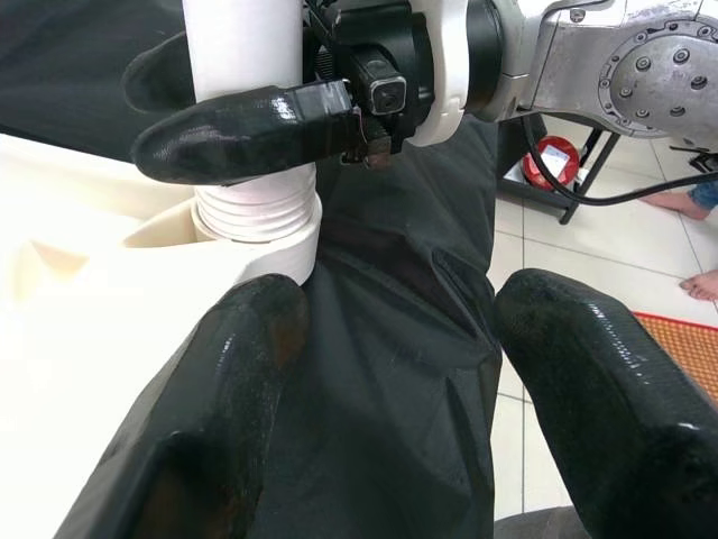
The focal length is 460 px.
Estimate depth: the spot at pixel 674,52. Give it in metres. From the lens, the spot at pixel 674,52 is about 0.157 metres away.
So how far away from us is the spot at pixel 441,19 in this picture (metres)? The spot at pixel 441,19 appears at a camera distance of 0.136 metres.
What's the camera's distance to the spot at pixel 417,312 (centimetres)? The spot at pixel 417,312 sits 20.2 centimetres from the camera.
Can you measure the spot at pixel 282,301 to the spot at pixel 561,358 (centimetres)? The segment joining the spot at pixel 282,301 and the spot at pixel 561,358 has a length of 5.1 centimetres.
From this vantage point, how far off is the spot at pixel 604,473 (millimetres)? From where the picture was taken, the spot at pixel 604,473 is about 64 millimetres away.
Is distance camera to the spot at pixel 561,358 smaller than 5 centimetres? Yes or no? no
